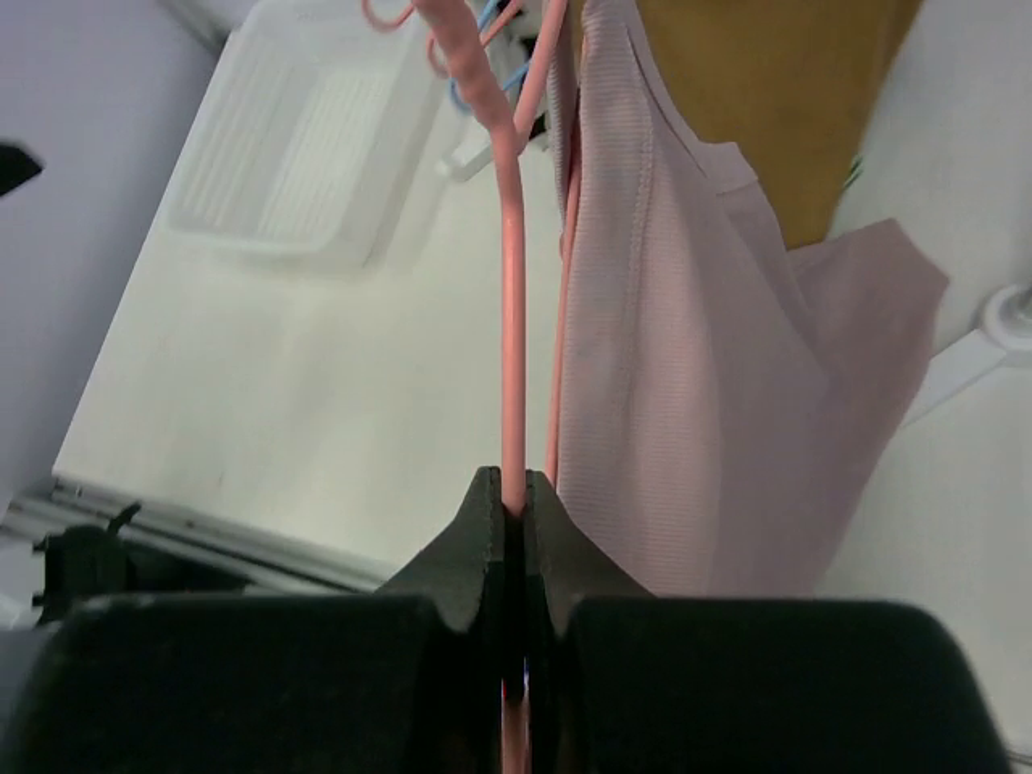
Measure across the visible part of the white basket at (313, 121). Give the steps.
Actual size ~ 26.6 cm
Edge pixels: (209, 92), (413, 167)
Size in the image = sqrt((413 - 209)**2 + (167 - 92)**2) = 217 px
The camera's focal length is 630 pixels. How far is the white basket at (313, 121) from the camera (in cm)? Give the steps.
Depth = focal length * actual size / size in the image = 630 * 26.6 / 217 = 77.2 cm
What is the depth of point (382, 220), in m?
0.71
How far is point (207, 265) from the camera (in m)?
0.81
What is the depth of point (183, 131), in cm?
94.9
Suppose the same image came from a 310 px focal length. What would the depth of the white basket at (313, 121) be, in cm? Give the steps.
Depth = focal length * actual size / size in the image = 310 * 26.6 / 217 = 38.0 cm
